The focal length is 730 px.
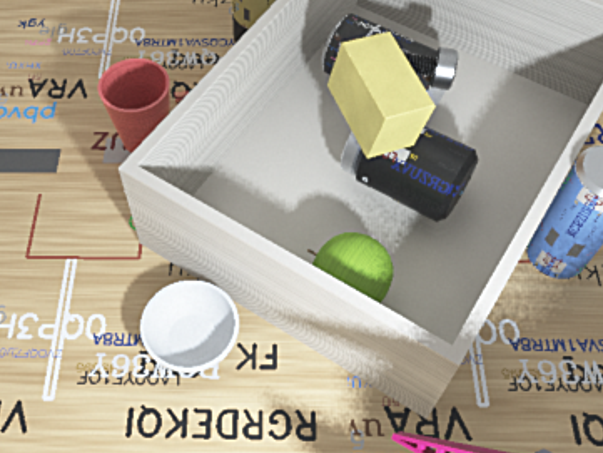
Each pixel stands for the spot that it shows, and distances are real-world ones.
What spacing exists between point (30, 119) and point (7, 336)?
0.815ft

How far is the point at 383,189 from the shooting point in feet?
2.235

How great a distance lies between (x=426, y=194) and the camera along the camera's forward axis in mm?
656

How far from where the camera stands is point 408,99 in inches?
23.84

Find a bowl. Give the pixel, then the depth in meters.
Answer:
(189, 326), 0.635 meters

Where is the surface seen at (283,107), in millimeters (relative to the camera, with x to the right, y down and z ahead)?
(-20, -125, 771)

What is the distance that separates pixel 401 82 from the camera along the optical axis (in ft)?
2.011

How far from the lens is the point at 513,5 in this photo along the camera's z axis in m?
0.746

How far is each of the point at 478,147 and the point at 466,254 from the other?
127 mm

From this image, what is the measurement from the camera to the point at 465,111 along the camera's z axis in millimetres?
778

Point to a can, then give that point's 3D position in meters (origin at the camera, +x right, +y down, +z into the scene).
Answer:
[587, 209], at (0.221, -0.013, 0.588)

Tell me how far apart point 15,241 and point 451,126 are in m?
0.450

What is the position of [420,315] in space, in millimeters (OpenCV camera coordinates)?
(104, 78, 652)

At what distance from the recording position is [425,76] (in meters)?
0.702

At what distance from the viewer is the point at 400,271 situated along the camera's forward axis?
674mm

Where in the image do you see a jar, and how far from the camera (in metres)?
[416,173], 0.654 metres

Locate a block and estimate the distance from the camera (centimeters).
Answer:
[380, 94], 60.3 centimeters
